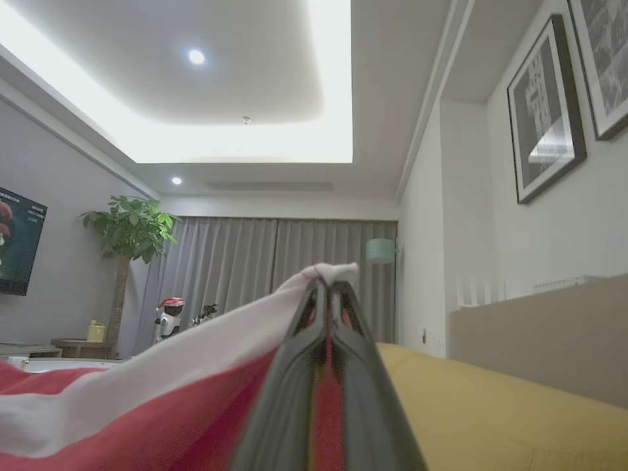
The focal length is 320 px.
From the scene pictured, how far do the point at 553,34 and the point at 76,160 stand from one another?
3.491 meters

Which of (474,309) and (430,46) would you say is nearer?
(474,309)

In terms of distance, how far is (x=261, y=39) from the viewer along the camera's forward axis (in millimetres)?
2060

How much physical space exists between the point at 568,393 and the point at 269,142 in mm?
2945

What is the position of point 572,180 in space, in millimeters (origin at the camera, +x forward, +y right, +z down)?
(1071, 884, -189)

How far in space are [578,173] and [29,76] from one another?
128.66 inches

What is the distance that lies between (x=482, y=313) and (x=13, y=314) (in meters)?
3.127

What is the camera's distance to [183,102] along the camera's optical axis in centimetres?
269.7

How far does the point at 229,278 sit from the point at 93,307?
1.357 m

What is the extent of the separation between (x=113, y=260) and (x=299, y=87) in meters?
2.596

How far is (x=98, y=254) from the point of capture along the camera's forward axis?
3.209 metres

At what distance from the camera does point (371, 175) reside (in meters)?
3.436

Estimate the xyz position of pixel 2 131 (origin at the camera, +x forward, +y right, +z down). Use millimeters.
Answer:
(2325, -2196, -738)

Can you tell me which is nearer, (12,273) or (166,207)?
(12,273)

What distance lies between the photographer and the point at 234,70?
2327 mm

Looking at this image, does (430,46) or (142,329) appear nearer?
(430,46)

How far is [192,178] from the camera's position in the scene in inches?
152.33

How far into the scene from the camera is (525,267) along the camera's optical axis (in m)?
1.343

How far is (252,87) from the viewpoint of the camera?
2.462 meters

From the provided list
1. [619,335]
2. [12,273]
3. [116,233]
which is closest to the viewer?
[619,335]

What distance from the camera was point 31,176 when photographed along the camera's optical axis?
2535 mm

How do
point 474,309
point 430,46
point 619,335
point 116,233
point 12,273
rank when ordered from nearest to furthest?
point 619,335 → point 474,309 → point 430,46 → point 12,273 → point 116,233

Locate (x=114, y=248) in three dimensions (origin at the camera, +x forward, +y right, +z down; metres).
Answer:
(3.258, -1.979, 0.131)
